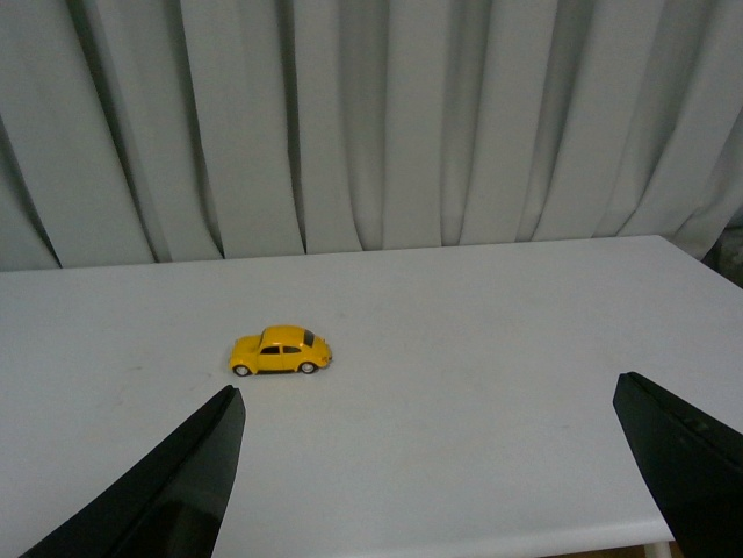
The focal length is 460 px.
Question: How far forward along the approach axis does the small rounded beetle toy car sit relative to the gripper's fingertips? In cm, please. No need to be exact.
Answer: Looks like 30cm.

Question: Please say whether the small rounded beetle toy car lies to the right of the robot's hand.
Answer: No

